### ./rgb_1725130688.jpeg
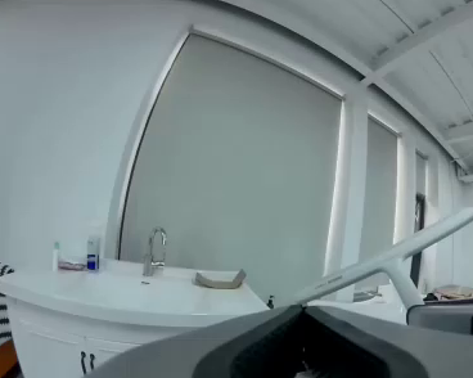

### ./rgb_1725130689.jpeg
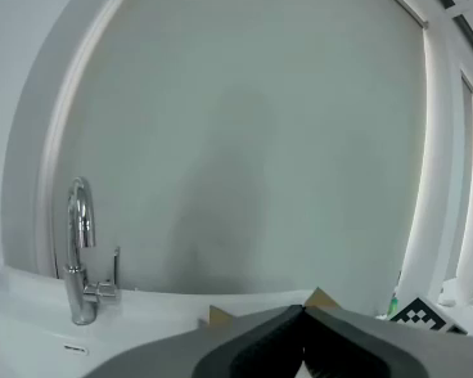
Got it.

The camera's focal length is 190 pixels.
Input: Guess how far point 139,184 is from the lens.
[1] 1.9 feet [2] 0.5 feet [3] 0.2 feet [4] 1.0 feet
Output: 1
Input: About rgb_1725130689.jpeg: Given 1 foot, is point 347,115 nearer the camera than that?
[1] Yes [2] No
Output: 2
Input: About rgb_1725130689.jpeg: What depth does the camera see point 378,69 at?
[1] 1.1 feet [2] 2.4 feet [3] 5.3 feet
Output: 2
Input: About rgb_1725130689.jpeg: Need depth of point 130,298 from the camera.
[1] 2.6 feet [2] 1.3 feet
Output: 2
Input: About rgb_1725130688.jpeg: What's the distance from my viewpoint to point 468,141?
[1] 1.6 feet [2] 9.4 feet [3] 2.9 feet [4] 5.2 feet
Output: 4
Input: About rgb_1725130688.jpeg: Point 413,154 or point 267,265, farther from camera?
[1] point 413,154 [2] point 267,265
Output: 1
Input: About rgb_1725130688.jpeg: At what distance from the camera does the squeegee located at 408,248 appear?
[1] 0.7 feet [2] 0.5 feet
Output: 2
